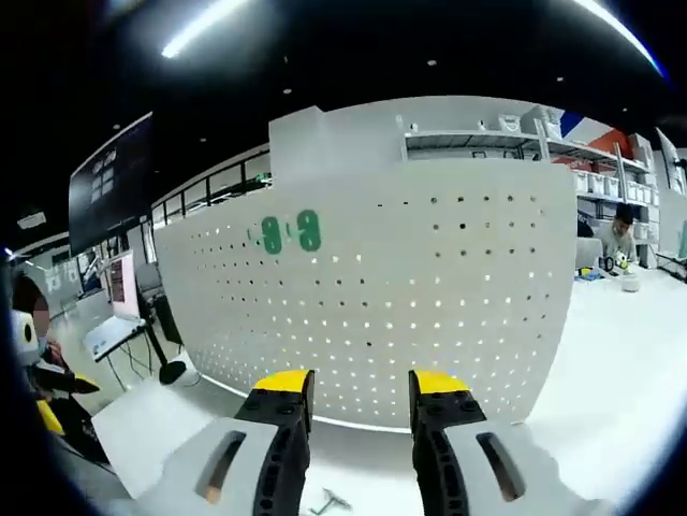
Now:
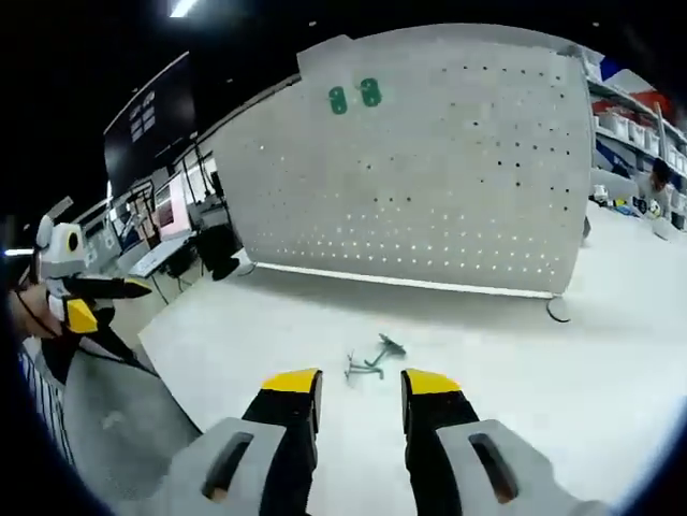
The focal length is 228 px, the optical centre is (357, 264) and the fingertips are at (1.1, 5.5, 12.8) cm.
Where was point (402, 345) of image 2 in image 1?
[347, 500]
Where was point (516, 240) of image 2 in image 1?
[480, 377]
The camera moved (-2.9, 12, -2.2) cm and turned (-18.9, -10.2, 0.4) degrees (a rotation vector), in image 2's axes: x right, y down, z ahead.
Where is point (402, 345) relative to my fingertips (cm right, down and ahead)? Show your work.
In image 1: (347, 500)
Lens distortion: too large to triangulate
Depth ≈ 27.9 cm
Right of the camera ≈ 5.9 cm
Down from the camera ≈ 10.6 cm
Offset = (right, down, depth) - fingertips = (5.9, 10.6, 27.9) - (1.1, 5.5, 12.8) = (4.8, 5.1, 15.1) cm
Between the fingers? no
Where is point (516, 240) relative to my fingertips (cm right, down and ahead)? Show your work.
In image 1: (480, 377)
Lens distortion: too large to triangulate
Depth ≈ 26.2 cm
Right of the camera ≈ 22.5 cm
Down from the camera ≈ -3.4 cm
Offset = (right, down, depth) - fingertips = (22.5, -3.4, 26.2) - (1.1, 5.5, 12.8) = (21.4, -8.9, 13.4) cm
Between the fingers? no
